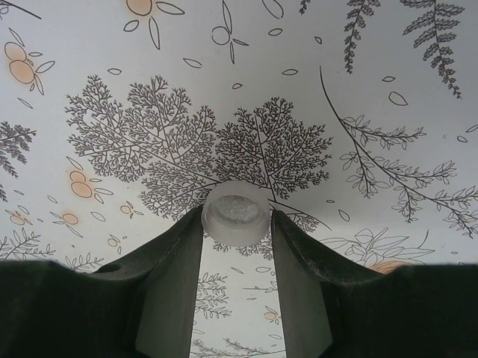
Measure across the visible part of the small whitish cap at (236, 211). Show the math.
Real size ≈ 3.4 cm
Endpoints: (236, 180), (236, 246)
Apparent size = 246 − 180 = 66 px
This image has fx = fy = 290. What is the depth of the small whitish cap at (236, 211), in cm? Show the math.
Distance = focal length × real size ÷ apparent size = 290 × 3.4 ÷ 66 = 14.9 cm
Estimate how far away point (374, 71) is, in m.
0.110
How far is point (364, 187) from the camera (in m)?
0.136
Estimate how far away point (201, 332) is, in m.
0.209
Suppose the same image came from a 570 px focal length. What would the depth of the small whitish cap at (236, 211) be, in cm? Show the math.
Distance = focal length × real size ÷ apparent size = 570 × 3.4 ÷ 66 = 29.4 cm
